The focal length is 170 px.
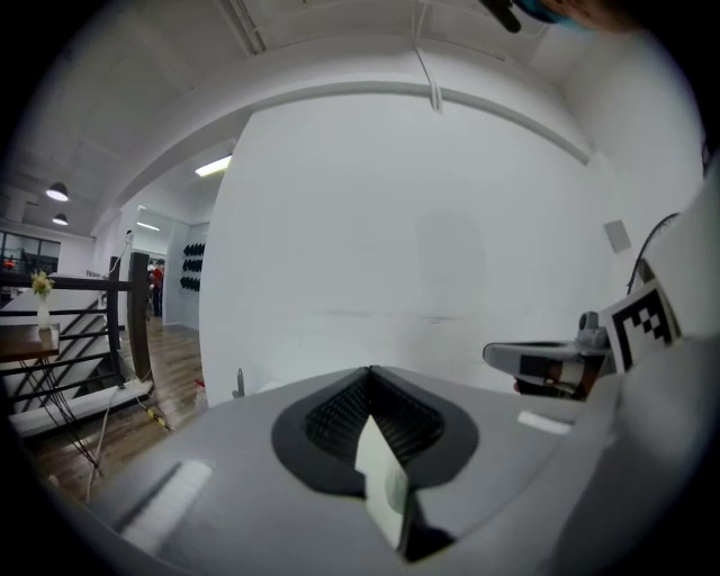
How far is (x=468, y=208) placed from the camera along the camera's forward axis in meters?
0.520

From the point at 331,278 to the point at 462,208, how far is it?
52.6cm

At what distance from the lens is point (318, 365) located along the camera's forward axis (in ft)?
1.767

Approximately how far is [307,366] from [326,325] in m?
0.164

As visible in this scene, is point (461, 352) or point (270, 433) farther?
point (461, 352)

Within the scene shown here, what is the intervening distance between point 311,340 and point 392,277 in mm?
341

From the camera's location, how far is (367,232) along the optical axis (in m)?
0.545

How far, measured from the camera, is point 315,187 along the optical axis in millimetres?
569

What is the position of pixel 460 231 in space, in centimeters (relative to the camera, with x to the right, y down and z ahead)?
(34.3, -19.0, 52.0)

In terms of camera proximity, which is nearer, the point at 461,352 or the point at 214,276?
the point at 461,352

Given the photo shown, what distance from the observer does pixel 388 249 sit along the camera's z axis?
0.537 m

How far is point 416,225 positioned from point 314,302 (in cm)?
42.6

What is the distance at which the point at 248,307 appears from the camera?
1.875ft

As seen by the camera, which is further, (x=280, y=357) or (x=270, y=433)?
(x=280, y=357)

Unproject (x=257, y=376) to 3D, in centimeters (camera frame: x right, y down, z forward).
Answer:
(-40.5, 35.2, 55.6)

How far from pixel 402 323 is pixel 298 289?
14.19 inches

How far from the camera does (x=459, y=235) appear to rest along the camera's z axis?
20.46 inches

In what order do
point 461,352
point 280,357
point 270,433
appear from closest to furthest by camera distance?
point 270,433, point 461,352, point 280,357

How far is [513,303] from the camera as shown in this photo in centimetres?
49.1

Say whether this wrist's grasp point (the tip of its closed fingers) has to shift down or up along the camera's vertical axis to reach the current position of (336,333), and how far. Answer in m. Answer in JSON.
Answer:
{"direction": "down", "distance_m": 0.102}

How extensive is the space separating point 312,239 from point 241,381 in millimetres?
546

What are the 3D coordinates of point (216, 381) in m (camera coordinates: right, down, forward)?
(-0.657, 0.437, 0.572)

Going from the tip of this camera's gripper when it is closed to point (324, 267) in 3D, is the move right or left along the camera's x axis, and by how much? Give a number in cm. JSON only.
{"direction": "left", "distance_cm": 12.8}

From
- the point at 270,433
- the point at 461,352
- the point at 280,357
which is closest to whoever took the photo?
the point at 270,433

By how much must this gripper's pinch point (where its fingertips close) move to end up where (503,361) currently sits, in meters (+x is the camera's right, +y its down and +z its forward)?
(0.121, 0.015, 0.010)

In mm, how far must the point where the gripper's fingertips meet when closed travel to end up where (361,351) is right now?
449

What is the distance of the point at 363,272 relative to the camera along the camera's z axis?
54.1 cm
